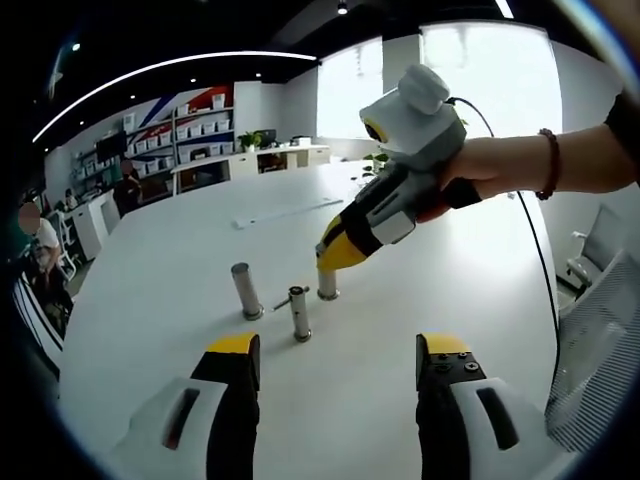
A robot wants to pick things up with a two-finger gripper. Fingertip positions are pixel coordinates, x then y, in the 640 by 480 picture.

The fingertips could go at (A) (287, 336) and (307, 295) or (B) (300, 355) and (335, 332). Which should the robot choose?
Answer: A

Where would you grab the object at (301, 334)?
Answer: [[283, 306], [319, 323]]

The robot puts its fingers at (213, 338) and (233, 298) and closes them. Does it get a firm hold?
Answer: No

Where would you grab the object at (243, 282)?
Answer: [[228, 296], [264, 285]]

